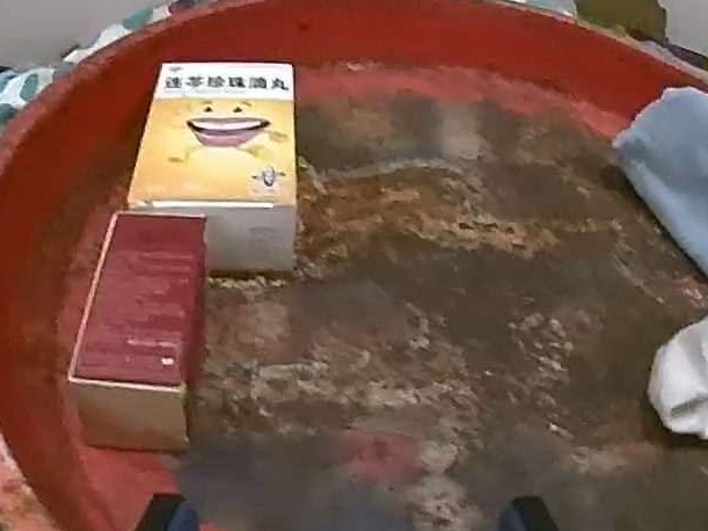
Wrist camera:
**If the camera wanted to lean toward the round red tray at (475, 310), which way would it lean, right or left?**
right

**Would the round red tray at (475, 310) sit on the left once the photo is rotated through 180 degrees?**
yes

